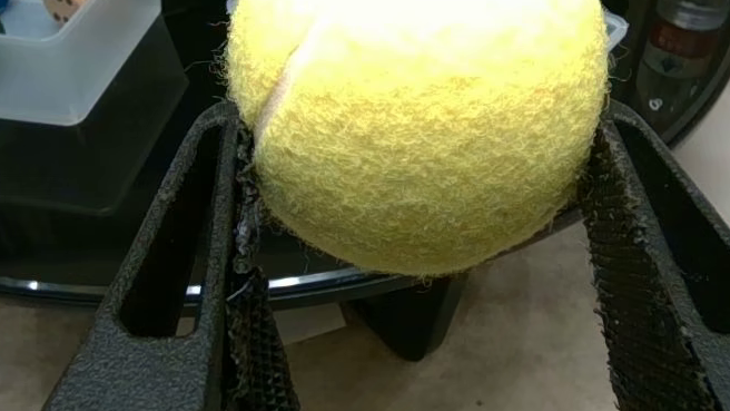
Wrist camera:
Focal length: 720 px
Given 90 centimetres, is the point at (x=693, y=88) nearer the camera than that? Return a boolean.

True

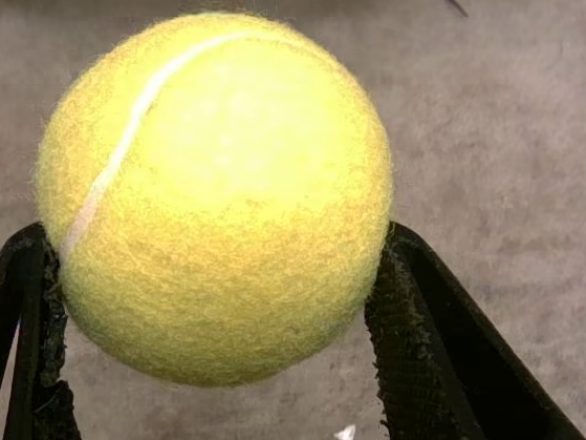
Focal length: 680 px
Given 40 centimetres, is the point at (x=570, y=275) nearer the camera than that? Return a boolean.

False

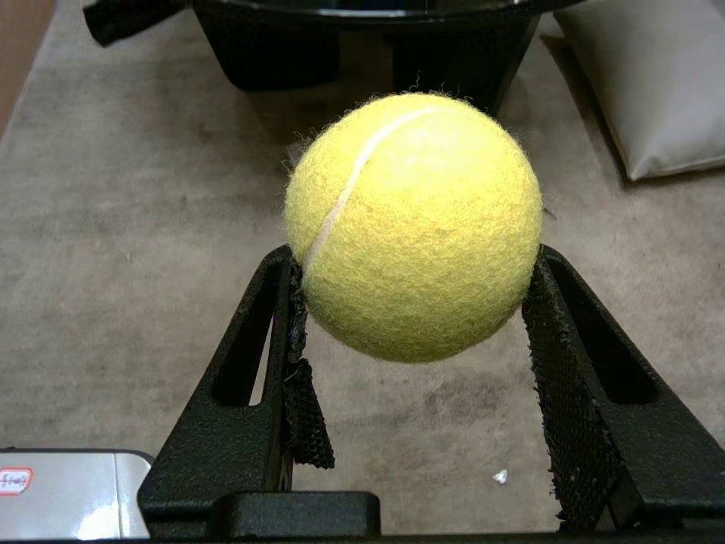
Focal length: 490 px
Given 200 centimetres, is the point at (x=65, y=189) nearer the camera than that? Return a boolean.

True

